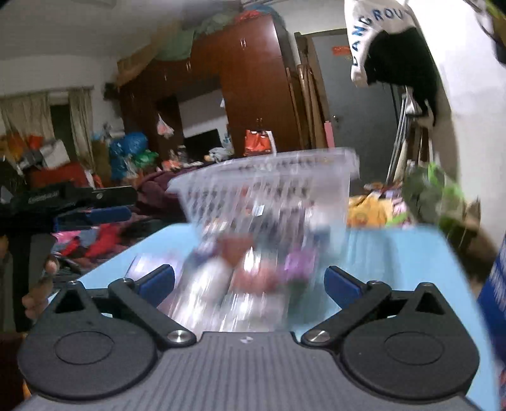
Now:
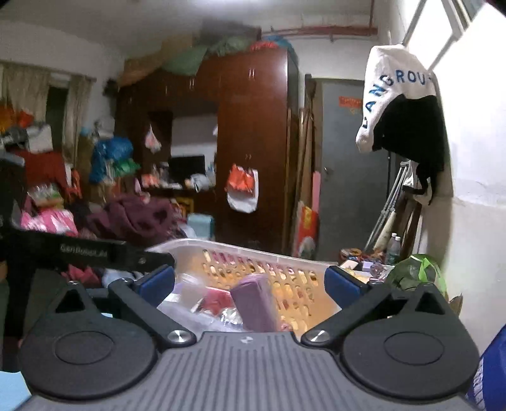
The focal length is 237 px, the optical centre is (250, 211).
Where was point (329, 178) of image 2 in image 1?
[340, 124]
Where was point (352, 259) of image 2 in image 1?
[375, 192]
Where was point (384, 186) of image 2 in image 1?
[394, 124]
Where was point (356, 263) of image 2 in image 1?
[379, 194]
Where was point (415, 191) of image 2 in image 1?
[417, 116]
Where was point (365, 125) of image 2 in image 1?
[356, 64]
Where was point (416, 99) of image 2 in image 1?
[398, 32]
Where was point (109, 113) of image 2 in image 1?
[115, 114]
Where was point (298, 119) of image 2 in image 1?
[297, 76]
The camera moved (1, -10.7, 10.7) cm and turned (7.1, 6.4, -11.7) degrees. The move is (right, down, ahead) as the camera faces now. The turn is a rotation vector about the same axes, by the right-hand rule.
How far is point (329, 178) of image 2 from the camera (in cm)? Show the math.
Match in image 1: (340, 124)
Lens distortion: too large to triangulate
Estimated depth ≈ 248.9 cm
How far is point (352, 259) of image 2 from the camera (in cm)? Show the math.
Match in image 1: (375, 192)
Lens distortion: too large to triangulate
Estimated depth ≈ 143.5 cm
